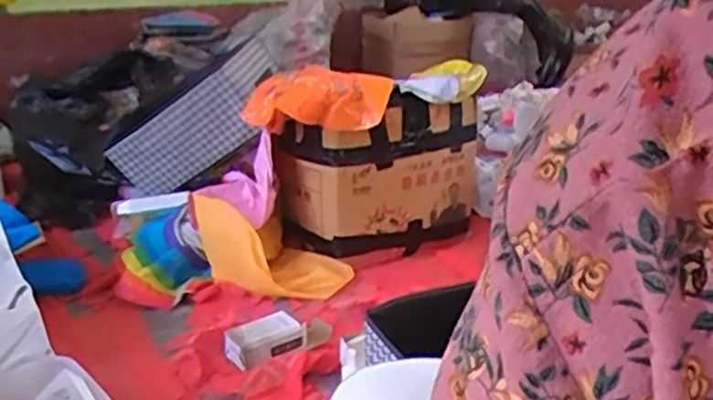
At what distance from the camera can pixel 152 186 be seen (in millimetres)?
1844

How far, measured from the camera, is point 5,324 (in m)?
1.092

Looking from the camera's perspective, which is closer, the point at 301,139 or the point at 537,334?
the point at 537,334

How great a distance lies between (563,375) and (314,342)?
113.8 centimetres

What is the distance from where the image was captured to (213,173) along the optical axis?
183.2 cm

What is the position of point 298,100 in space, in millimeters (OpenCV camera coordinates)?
(-125, -215, 1483)

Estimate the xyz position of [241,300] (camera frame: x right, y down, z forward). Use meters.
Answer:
(-0.237, 0.207, 1.425)

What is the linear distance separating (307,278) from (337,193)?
0.679 feet

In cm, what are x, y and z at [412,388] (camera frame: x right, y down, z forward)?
(3.3, 11.0, 40.3)

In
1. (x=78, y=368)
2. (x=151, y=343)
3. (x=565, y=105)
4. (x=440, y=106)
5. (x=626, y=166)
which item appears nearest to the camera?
(x=626, y=166)

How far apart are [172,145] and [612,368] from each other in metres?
1.759

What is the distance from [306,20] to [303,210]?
50.41 inches

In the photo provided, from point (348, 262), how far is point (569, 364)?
4.469ft

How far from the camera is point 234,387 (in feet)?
3.774

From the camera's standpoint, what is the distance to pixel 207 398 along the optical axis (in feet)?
3.709

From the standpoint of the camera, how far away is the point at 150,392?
113.1cm

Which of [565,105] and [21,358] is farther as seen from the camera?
[21,358]

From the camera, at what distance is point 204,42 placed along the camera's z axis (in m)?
2.538

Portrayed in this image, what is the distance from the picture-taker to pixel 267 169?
5.114 ft

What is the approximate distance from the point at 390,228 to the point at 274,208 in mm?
276

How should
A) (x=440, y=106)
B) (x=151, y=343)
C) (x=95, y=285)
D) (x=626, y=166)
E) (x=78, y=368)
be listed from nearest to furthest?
(x=626, y=166)
(x=78, y=368)
(x=151, y=343)
(x=95, y=285)
(x=440, y=106)

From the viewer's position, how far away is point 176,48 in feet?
8.218
